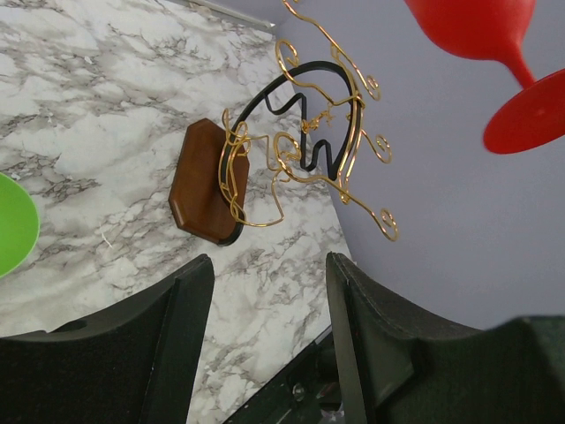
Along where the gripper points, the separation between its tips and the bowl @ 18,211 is 8.9 centimetres.
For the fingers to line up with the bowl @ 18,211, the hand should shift 19.4 centimetres to the left.
